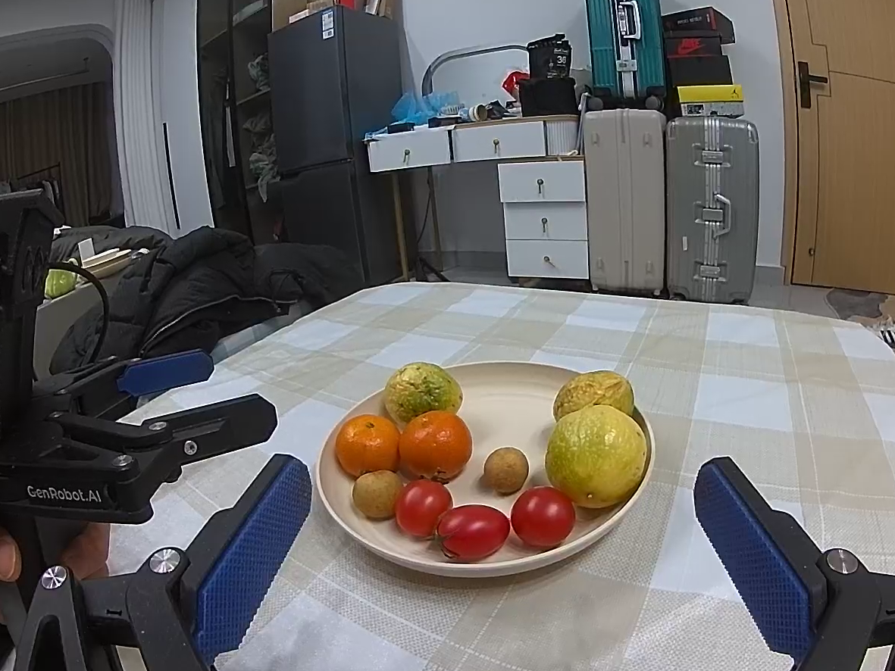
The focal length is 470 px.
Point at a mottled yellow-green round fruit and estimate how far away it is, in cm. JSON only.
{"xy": [423, 391], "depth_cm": 29.1}
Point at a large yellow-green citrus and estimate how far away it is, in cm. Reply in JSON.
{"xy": [595, 454], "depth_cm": 21.4}
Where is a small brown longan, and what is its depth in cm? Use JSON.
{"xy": [377, 494], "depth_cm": 22.8}
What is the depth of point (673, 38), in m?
1.43
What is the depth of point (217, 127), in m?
2.26
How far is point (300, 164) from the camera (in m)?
2.07
